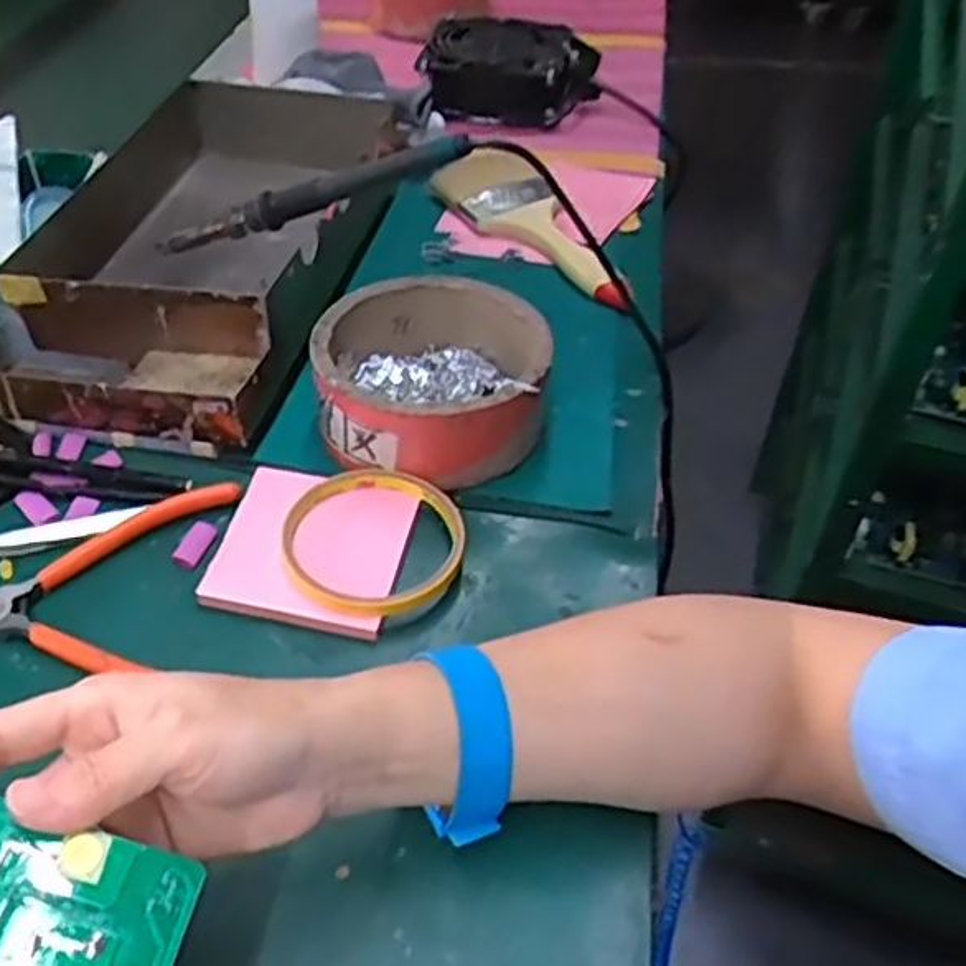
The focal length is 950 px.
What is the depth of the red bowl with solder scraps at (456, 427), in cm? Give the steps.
Opposite edges: (310, 361), (552, 361)
Real span ≈ 12.9 cm
Apparent span = 552 − 310 = 242 px
Depth = focal length × real span / apparent span = 950 × 12.9 / 242 = 50.6 cm
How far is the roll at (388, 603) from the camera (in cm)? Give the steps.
Opposite edges: (281, 545), (466, 545)
Real span ≈ 8.8 cm
Apparent span = 466 − 281 = 185 px
Depth = focal length × real span / apparent span = 950 × 8.8 / 185 = 45.2 cm
